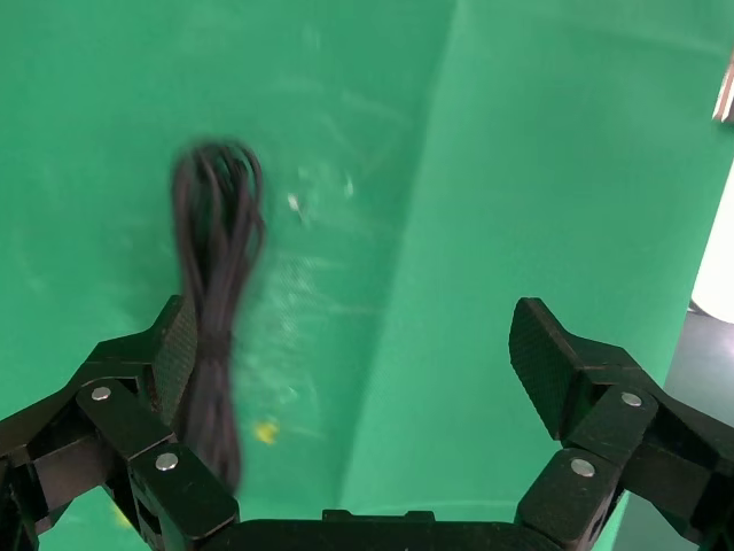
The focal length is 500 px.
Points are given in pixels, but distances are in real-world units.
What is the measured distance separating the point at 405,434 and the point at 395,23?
0.19 m

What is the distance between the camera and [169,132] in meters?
0.21

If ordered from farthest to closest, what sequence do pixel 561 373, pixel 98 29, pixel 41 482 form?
pixel 98 29 > pixel 561 373 > pixel 41 482

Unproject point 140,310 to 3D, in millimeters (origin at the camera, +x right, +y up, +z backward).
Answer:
(-104, -16, -221)

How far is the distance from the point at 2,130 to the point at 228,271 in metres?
0.12

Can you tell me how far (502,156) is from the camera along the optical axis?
0.759 feet

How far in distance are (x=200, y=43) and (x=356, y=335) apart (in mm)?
147

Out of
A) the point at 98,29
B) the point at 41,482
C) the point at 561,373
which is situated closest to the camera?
the point at 41,482

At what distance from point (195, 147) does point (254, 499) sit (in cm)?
17.0

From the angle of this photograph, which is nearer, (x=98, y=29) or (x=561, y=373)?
(x=561, y=373)

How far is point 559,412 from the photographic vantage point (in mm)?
129

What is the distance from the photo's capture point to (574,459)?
88 millimetres

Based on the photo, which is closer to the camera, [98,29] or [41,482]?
[41,482]

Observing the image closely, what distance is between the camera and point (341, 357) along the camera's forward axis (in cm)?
23.5

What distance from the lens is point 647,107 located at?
9.33 inches

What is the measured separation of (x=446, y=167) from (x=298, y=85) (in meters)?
0.07

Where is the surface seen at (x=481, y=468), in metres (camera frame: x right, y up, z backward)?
(0.056, -0.096, -0.251)

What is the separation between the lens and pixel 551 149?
0.23 metres

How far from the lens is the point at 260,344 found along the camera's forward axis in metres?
0.23

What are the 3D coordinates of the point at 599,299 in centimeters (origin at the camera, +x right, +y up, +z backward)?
(11.0, -1.1, -24.6)

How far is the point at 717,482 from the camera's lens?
0.10 m

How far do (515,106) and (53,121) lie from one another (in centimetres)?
20.4
